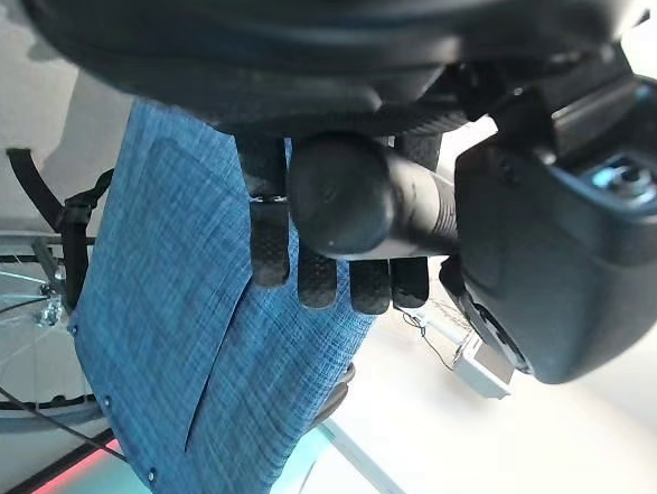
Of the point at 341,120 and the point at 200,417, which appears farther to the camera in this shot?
the point at 200,417

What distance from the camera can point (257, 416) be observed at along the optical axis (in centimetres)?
28.7

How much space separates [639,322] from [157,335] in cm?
43.6

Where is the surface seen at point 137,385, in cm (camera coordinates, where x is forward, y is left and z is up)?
(42.5, 23.0, -16.7)

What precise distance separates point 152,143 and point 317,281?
0.38 metres

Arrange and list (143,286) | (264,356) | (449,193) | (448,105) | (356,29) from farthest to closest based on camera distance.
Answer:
(143,286)
(264,356)
(449,193)
(448,105)
(356,29)

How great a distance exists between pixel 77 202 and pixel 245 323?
53.8 centimetres

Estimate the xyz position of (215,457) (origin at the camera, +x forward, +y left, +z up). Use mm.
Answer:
(332, 108, -202)

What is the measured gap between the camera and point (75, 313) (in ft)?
1.82

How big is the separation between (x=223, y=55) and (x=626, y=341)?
0.09 meters

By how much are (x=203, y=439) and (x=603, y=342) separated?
0.37 m

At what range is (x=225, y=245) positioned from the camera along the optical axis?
33.5 centimetres

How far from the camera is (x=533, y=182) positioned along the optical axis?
2.17 inches

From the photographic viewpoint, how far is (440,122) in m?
0.08

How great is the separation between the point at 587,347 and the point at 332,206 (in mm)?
62

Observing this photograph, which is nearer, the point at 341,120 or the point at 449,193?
the point at 341,120

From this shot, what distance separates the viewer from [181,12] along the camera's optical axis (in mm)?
46

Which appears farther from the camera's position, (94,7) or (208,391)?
(208,391)

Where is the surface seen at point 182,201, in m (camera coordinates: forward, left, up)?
(0.378, 0.156, 0.050)

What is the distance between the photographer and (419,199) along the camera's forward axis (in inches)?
3.45

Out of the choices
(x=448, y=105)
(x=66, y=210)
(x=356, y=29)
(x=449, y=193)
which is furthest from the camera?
(x=66, y=210)

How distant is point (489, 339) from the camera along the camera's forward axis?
0.303 feet

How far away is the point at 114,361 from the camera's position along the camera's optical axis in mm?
466
